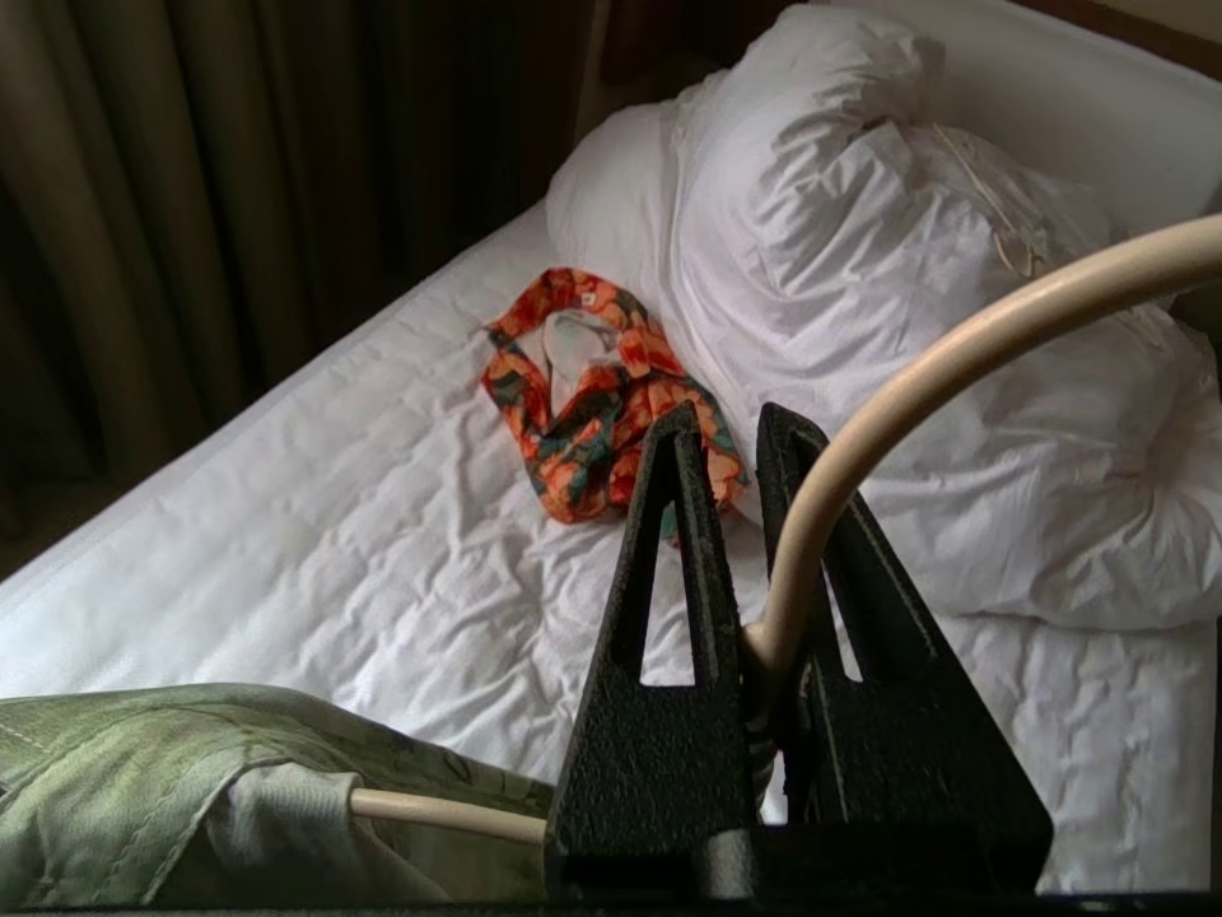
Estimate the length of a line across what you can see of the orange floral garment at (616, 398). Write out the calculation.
Actual size ≈ 21.9 cm
Edge pixels: (519, 447), (680, 367)
Apparent size = √((680 - 519)² + (447 - 367)²) = 180 px
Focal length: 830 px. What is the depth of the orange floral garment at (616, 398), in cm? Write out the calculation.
Distance = focal length × actual size / apparent size = 830 × 21.9 / 180 = 101.0 cm
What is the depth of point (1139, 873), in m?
0.78
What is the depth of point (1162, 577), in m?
0.93
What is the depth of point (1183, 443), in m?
1.04
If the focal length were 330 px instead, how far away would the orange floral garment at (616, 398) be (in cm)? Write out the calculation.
Distance = focal length × actual size / apparent size = 330 × 21.9 / 180 = 40.1 cm
